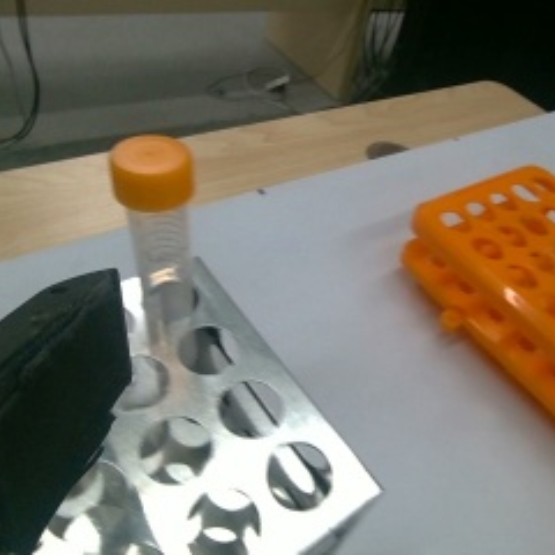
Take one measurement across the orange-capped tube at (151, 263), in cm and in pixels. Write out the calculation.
Actual size ≈ 6.2 cm
Edge pixels: (151, 135), (151, 345)
Apparent size = 345 - 135 = 210 px
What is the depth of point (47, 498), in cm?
6.7
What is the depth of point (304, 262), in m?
0.296
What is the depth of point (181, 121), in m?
1.621
